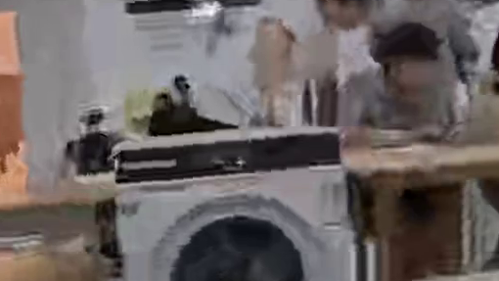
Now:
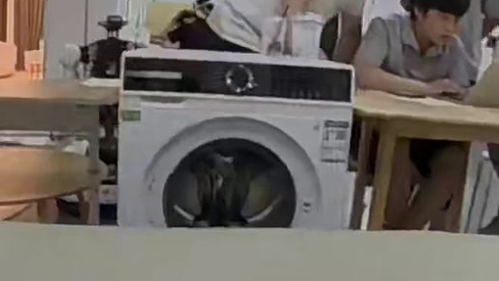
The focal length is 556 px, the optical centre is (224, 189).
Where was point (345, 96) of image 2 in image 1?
[335, 158]
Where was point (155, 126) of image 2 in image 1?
[154, 216]
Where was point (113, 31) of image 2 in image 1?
[95, 125]
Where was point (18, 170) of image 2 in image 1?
[21, 277]
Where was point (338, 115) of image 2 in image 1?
[331, 178]
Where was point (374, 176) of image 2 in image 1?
[374, 232]
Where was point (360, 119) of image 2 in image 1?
[353, 179]
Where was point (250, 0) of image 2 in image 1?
[227, 77]
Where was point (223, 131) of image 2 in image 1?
[222, 211]
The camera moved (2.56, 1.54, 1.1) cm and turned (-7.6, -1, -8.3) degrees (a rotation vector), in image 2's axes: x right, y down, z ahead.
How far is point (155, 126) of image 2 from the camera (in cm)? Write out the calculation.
Match in image 1: (154, 216)
Lens distortion: small
Corrected for the turn = (154, 216) rotated by (7.6, 1, 8.3) degrees = (166, 133)
Shift in x = 166 - 155 = 11 px
Pixels from centre = 166 - 224 = -58 px
Depth = (focal length · move right - pixels from centre · move ahead) / shift = (556 · 2.56 - (-58) · 1.1) / 11 = (1423.36 - (-63.8)) / 11 = 1487.16 / 11 = 135.2 cm
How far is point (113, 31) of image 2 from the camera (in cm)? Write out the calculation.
Match in image 1: (95, 125)
Lens distortion: too large to triangulate
Depth by eye ≈ 269.8 cm
